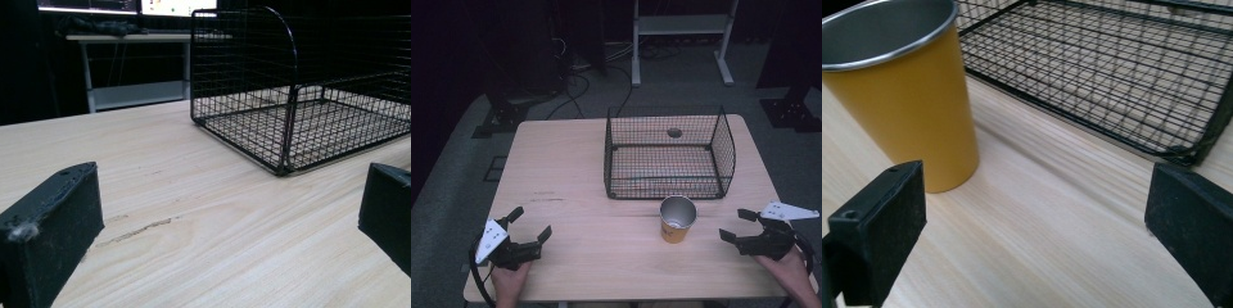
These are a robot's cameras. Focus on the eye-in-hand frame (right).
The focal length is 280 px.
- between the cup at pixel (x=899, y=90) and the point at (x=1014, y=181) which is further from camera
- The point at (x=1014, y=181).
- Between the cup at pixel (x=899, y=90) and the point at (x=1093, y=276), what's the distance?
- About 14.1 cm.
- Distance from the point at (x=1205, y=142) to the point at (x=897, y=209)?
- About 17.3 cm.
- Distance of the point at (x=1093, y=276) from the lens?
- About 15.6 cm.
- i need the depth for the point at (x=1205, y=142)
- About 17.2 cm.
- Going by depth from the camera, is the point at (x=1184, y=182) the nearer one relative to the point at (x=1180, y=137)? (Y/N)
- Y.
